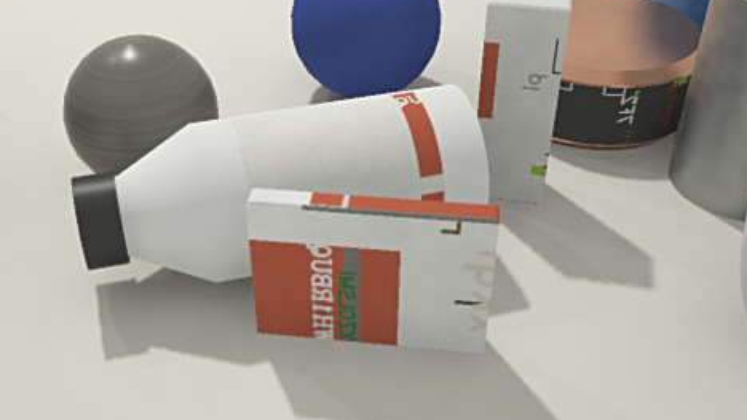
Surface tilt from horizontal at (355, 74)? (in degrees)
About 74 degrees

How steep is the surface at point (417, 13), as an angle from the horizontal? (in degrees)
About 65 degrees

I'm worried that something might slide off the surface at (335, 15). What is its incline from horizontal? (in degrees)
About 63 degrees

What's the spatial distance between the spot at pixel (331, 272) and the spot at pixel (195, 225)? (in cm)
About 4 cm

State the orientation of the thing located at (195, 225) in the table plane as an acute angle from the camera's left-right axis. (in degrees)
About 17 degrees

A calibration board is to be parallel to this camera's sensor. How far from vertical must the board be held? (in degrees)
About 36 degrees

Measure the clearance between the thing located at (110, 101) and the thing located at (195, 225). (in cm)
About 1 cm

